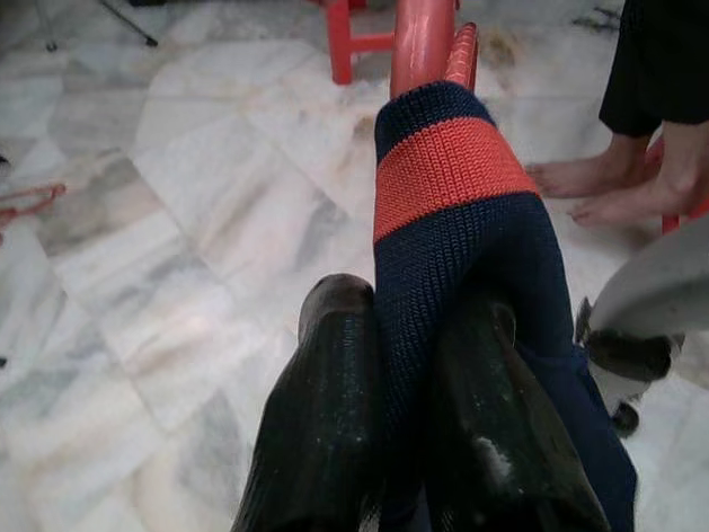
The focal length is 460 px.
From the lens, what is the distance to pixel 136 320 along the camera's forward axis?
1.01 metres

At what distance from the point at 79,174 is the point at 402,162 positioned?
1.43 meters

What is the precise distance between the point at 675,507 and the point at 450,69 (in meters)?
0.89

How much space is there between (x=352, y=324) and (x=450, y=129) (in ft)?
0.12

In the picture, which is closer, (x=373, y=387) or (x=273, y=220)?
(x=373, y=387)

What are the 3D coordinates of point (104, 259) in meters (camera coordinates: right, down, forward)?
(-0.609, -0.015, 1.107)

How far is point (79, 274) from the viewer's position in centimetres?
110.1

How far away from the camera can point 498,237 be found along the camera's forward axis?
7.0 cm

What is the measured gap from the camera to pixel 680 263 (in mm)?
353

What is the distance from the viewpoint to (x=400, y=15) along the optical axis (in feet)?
0.32

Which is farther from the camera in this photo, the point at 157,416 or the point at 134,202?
the point at 134,202

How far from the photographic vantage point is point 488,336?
0.214 feet

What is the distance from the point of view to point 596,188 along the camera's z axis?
0.93 m

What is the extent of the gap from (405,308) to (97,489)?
3.382 ft

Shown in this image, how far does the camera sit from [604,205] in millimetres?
861

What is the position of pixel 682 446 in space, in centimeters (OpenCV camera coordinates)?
(54.8, 30.2, 75.0)

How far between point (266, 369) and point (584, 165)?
30.46 inches

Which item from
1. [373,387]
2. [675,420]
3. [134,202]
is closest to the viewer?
[373,387]

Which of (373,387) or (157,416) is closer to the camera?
(373,387)

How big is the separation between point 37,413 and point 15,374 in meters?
0.12

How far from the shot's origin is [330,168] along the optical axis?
1.11 m

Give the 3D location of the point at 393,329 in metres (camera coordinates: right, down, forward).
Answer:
(0.006, 0.010, 0.068)

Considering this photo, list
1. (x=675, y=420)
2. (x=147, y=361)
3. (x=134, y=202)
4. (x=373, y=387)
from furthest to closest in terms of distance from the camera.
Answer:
(x=134, y=202) → (x=147, y=361) → (x=675, y=420) → (x=373, y=387)
